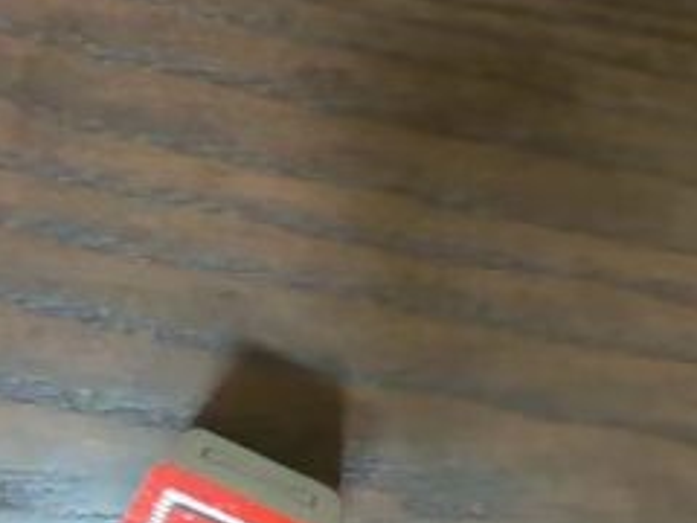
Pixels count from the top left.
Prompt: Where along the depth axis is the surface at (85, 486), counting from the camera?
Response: 17.4 cm

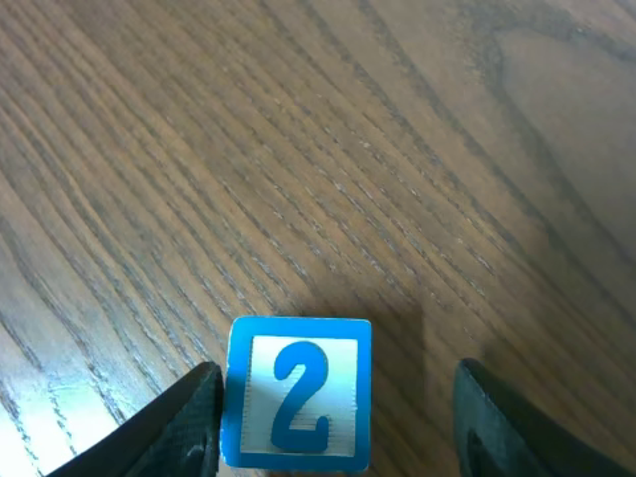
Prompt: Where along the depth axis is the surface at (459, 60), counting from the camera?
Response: 14.7 cm

